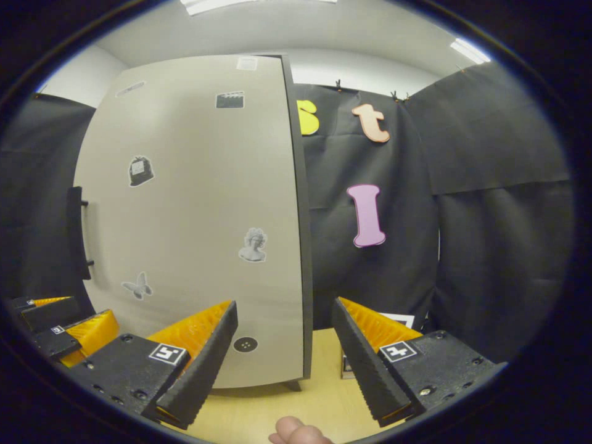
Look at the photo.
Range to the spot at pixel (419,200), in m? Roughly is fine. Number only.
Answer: 0.88
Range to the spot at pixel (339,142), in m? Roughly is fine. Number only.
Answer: 0.83
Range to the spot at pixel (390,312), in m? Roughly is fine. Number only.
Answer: 0.86
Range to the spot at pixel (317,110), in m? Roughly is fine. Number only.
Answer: 0.83
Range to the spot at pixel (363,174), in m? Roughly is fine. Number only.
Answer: 0.84
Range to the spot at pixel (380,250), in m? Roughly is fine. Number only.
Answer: 0.84
